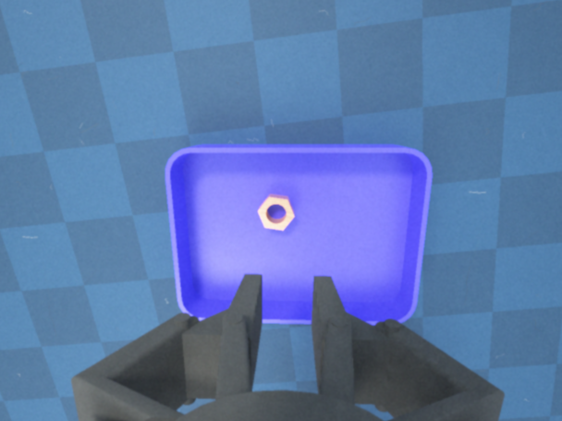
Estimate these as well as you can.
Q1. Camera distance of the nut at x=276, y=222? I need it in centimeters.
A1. Roughly 20.6cm from the viewpoint.

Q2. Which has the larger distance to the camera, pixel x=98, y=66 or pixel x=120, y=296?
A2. It would be pixel x=120, y=296.

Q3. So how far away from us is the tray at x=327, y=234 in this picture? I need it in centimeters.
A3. It's 21.3cm away.

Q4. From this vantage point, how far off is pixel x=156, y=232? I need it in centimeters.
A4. Close to 22.1cm.

